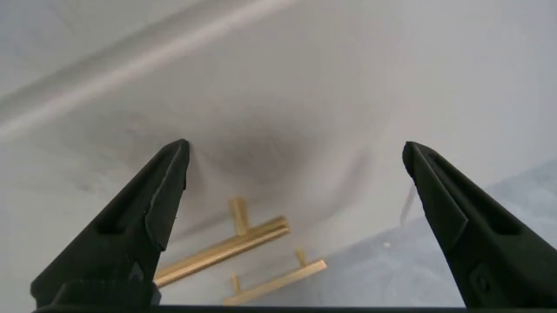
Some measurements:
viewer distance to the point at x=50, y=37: 4 inches.
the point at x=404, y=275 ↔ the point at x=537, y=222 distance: 11 inches.
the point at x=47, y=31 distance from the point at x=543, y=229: 30 inches.
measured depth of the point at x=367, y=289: 23 inches.
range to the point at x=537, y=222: 22 inches.
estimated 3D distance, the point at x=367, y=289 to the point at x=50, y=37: 25 inches.
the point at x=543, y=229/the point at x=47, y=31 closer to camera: The point at x=47, y=31.
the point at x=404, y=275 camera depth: 22 inches.
